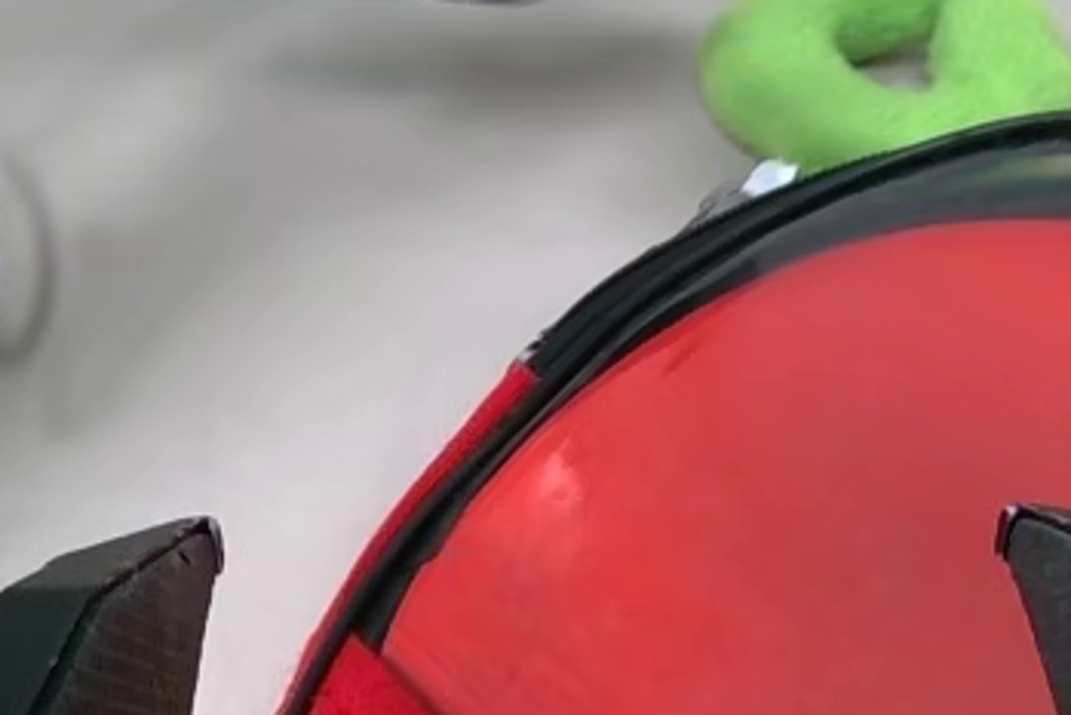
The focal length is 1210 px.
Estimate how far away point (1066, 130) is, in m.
0.197
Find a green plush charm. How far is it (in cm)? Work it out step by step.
Pixel: (784, 81)
Edges: (703, 94), (1049, 9)
Apparent size = √((1049 - 703)² + (94 - 9)²) = 356 px
Actual size ≈ 6.5 cm
Distance from the camera = focal length × actual size / apparent size = 1210 × 6.5 / 356 = 22.1 cm
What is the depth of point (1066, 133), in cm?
19.7
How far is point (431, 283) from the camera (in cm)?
24.9
